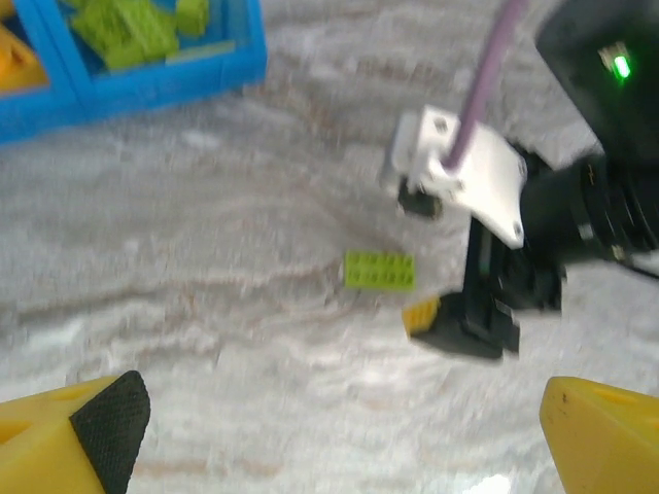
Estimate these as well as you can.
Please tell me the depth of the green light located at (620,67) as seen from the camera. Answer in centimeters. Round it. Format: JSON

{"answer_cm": 13}

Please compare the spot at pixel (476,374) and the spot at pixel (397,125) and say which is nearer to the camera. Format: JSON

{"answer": "spot at pixel (397,125)"}

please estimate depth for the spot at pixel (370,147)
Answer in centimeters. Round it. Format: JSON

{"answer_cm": 41}

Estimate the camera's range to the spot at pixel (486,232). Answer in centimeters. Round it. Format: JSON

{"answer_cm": 22}

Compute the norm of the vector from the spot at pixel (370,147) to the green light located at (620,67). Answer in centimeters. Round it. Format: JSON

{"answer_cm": 28}

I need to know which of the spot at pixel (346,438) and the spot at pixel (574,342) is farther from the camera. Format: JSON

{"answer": "spot at pixel (574,342)"}

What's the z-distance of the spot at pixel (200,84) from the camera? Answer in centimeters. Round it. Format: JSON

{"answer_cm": 34}

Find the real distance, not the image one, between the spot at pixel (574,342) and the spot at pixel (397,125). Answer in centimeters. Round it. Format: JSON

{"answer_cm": 31}

